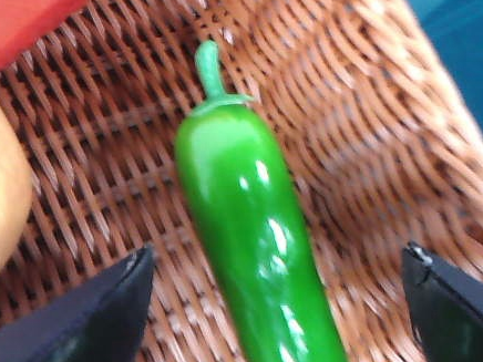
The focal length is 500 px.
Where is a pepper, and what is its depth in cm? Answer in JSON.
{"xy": [233, 173], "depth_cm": 14.3}
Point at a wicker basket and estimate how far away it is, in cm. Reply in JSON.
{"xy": [314, 27], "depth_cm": 15.8}
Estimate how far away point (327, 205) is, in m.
0.175
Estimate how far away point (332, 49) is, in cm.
15.5
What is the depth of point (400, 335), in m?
0.097
